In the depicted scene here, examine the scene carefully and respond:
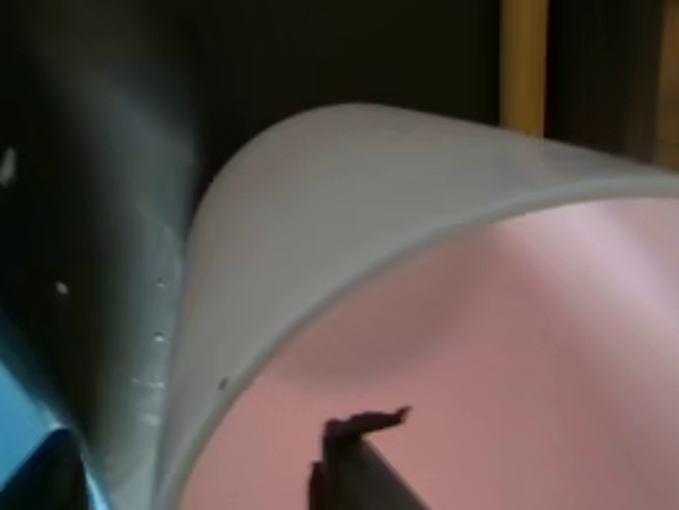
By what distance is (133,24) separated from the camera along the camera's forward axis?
0.451ft

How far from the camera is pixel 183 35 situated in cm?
14.0

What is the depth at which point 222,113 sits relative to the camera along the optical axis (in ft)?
0.481

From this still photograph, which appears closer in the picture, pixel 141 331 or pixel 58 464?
pixel 58 464

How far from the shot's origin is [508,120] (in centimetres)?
16.0

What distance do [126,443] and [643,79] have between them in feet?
0.392

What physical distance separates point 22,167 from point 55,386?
43mm

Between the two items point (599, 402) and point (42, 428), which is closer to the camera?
point (599, 402)

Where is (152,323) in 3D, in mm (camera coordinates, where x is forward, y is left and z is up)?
(158, 36, -13)

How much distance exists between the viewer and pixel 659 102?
17.0cm

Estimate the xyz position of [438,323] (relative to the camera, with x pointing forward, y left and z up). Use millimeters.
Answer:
(163, -17, -12)

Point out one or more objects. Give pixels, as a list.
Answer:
- pink cup (584, 375)

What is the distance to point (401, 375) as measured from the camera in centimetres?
16.6

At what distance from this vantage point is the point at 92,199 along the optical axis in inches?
5.75

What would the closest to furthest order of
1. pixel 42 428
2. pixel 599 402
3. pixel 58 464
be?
pixel 58 464
pixel 599 402
pixel 42 428

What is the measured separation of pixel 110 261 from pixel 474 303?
2.61 inches

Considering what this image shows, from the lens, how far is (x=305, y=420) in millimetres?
165
